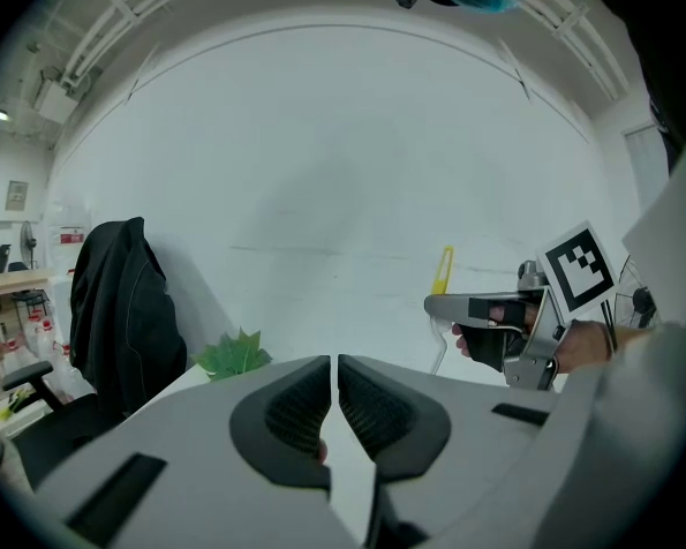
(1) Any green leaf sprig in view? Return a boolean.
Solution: True
